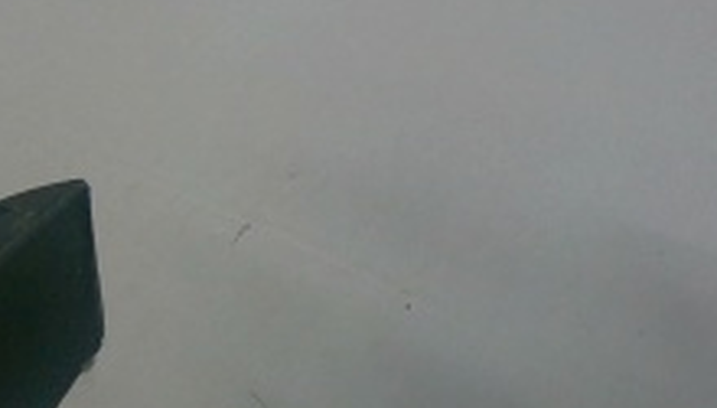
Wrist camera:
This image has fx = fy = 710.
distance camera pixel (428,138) about 17.5 centimeters
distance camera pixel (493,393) about 13.8 centimeters
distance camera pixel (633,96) about 17.0 centimeters
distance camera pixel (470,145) about 17.1 centimeters
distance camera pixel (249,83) about 19.7 centimeters
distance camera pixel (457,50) about 18.9 centimeters
